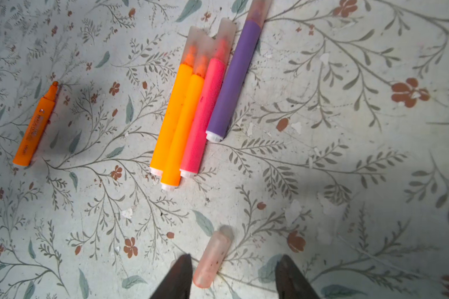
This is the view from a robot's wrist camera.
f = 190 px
Query: Is the gap between the fingertips and the loose pen cap smaller than 1 inch? Write 1 for yes and 0 for no.
Result: 0
